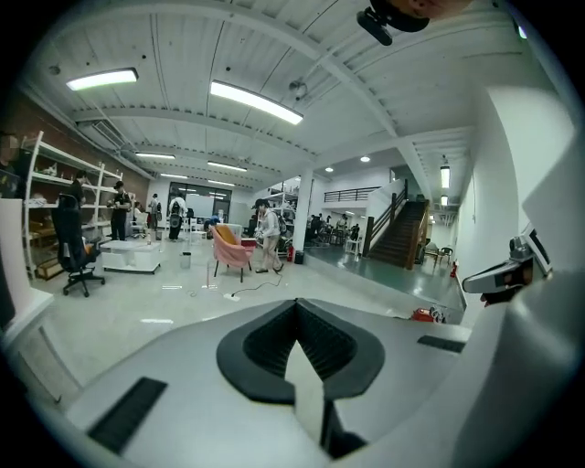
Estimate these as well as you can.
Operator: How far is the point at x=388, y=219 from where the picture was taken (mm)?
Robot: around 4845 mm
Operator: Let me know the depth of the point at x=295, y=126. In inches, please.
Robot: around 88.1 in
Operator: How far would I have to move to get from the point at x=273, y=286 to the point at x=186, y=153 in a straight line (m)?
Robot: around 4.378 m
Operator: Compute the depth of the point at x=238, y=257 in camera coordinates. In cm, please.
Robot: around 212.1 cm
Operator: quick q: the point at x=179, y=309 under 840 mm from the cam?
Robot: no
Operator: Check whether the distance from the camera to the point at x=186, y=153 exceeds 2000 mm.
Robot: yes
